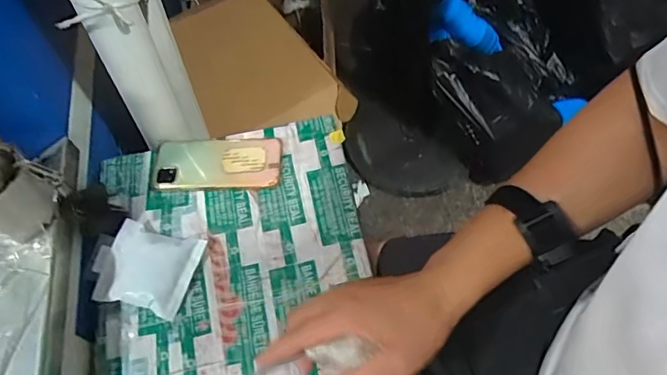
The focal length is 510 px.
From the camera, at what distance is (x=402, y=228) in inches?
55.23

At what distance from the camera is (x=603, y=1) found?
1205 mm

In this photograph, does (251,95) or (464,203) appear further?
(464,203)

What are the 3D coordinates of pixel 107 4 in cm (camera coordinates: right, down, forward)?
(-23.1, -18.6, 52.6)

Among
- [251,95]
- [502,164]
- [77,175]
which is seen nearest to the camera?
[77,175]

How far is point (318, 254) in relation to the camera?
603mm

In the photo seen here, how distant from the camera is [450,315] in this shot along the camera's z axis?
41.5 centimetres

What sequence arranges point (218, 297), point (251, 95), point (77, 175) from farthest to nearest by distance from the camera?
point (251, 95) > point (77, 175) > point (218, 297)

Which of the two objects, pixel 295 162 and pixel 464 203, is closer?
pixel 295 162

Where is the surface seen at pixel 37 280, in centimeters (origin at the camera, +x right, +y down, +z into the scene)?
(-30.1, 9.5, 52.4)

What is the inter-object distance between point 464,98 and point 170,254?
0.897 m

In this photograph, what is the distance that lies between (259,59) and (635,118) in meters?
0.932

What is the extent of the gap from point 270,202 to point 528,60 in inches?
39.29

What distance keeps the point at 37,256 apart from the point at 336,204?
1.084 feet

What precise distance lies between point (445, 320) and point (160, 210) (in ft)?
1.296

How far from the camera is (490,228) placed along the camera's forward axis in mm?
425

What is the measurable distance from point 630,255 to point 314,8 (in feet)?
3.735

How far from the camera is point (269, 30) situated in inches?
45.77

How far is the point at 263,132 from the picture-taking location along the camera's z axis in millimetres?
698

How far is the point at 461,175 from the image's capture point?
1.418 meters

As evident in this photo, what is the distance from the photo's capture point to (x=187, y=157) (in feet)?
2.250

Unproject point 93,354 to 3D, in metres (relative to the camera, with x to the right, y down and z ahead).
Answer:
(-0.263, 0.184, 0.564)

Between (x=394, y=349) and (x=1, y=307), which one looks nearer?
(x=394, y=349)
